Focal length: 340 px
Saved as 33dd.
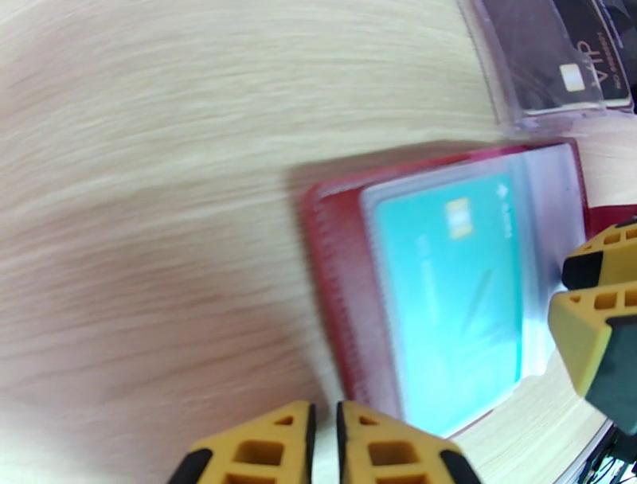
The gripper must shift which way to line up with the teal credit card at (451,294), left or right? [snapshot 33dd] right
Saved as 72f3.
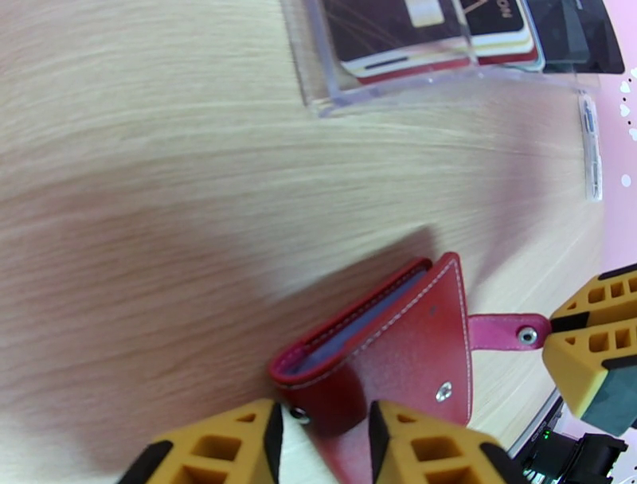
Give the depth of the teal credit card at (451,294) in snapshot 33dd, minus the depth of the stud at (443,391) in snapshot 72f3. -2.0 cm
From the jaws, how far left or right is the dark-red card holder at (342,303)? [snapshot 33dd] right by 0.4 cm
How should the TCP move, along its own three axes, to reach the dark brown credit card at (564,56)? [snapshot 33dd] right by 9.2 cm, up by 11.2 cm, forward by 4.8 cm
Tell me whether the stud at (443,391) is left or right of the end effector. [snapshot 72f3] right
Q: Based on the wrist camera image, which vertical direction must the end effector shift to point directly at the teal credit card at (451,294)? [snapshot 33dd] up
